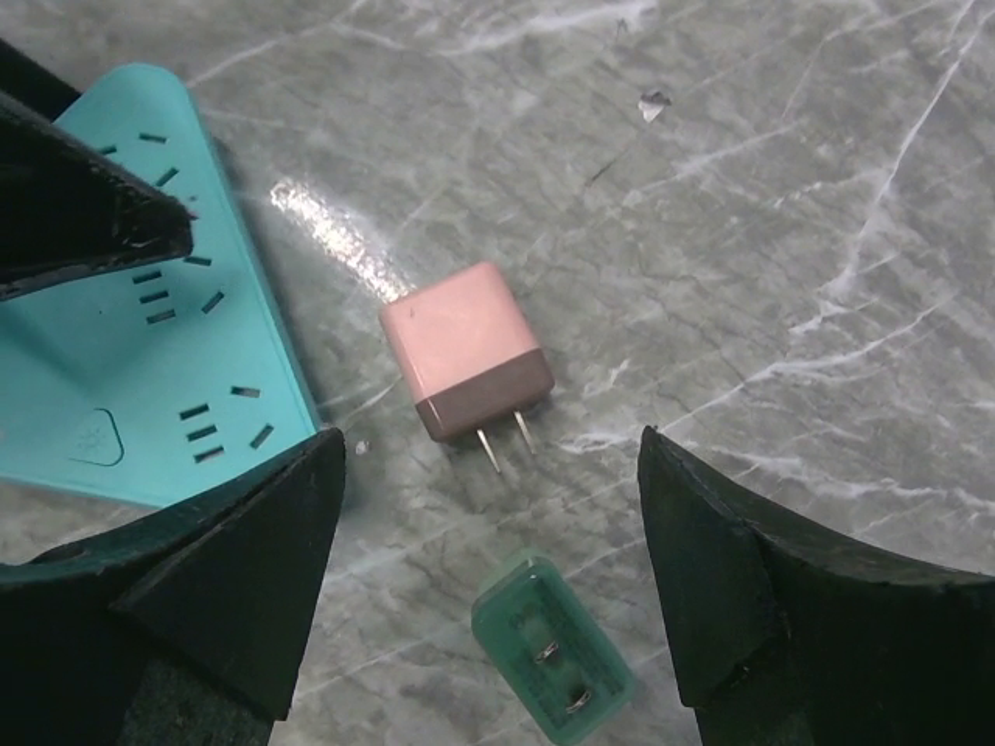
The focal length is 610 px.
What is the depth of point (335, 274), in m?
0.211
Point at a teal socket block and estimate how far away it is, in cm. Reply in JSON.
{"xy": [551, 651], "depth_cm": 15.1}
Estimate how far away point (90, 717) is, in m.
0.066
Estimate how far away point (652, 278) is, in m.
0.214
